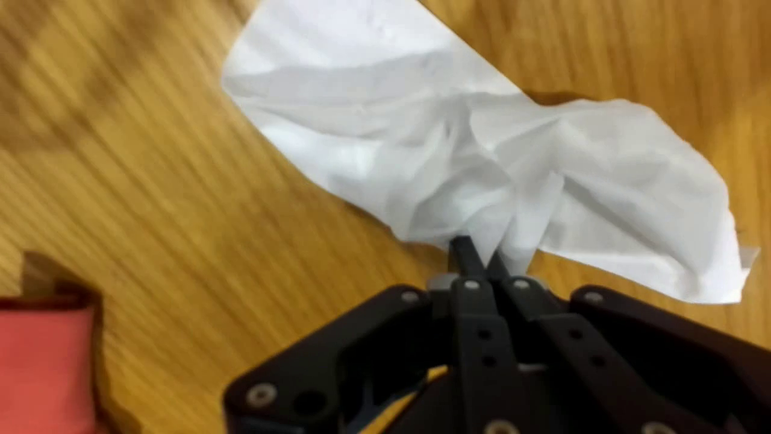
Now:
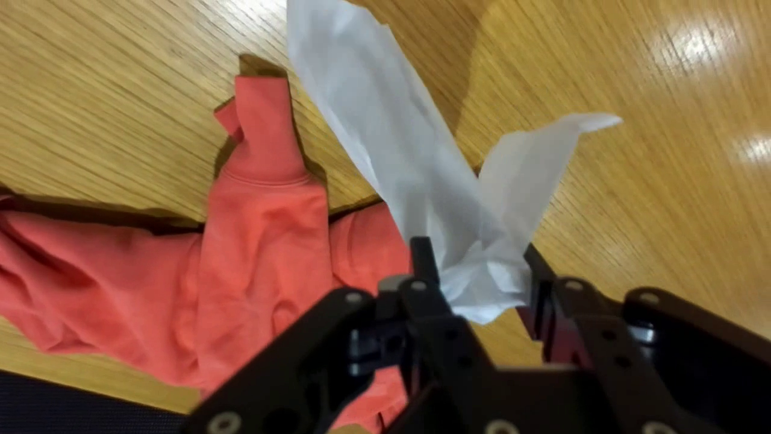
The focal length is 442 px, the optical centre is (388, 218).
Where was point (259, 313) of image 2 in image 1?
out of view
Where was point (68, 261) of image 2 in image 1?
out of view
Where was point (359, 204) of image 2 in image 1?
out of view
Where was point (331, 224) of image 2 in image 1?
out of view
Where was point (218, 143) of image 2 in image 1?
out of view
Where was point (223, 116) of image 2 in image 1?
out of view
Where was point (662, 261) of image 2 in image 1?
out of view
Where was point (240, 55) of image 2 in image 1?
[31, 254]
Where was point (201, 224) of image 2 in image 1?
out of view
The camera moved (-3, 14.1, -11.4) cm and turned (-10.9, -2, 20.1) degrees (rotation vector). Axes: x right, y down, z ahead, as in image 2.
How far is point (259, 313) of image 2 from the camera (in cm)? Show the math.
In image 1: out of view, so can't triangulate
Depth ≈ 35.8 cm
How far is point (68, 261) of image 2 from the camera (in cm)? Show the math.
In image 1: out of view, so can't triangulate
Depth ≈ 33.3 cm
